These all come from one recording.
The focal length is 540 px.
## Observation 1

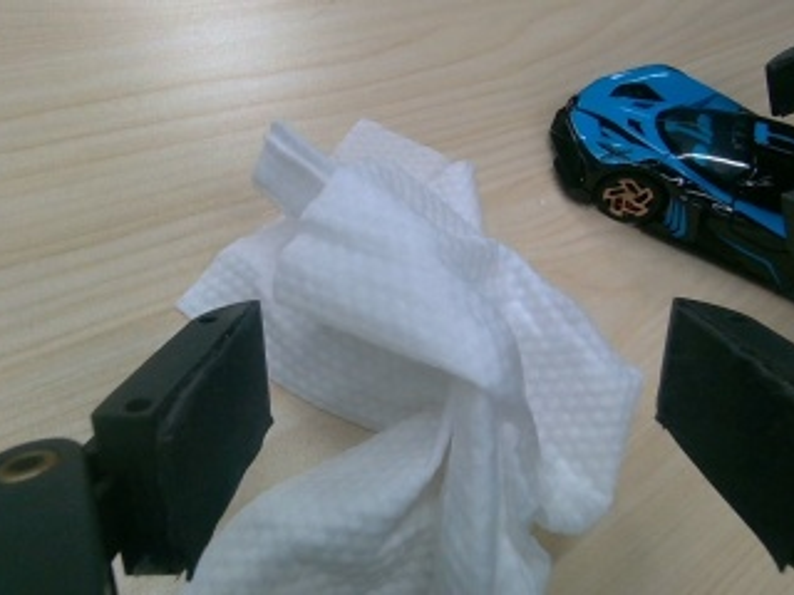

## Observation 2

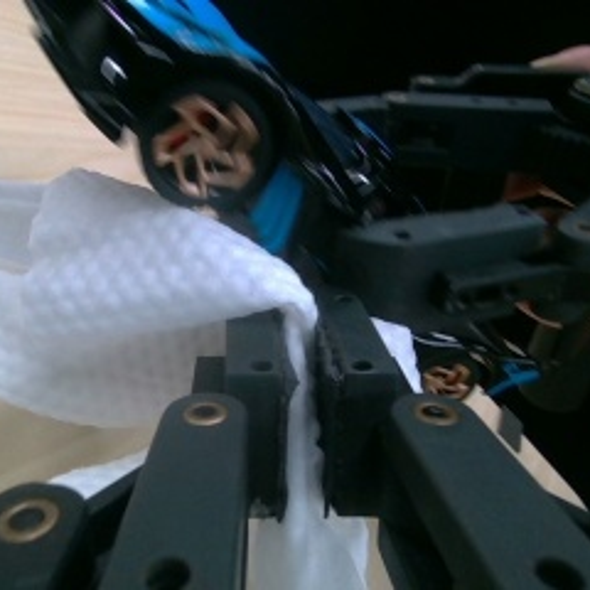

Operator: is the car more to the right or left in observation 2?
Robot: Left.
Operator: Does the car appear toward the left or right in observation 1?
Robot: Right.
